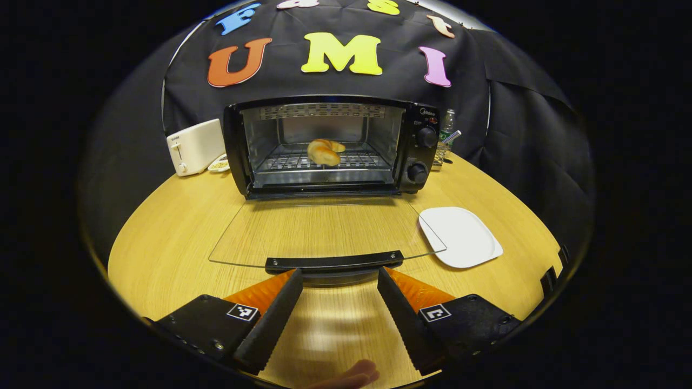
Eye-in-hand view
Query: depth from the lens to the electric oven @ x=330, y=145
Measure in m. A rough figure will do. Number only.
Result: 0.30
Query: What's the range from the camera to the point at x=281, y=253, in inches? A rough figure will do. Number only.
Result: 8
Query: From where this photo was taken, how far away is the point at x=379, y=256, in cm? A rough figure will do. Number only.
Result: 16
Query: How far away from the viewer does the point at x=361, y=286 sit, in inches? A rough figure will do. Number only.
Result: 6
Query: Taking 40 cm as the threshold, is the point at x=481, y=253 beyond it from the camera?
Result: No.
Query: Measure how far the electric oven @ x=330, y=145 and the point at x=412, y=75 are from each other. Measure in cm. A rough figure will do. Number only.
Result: 61
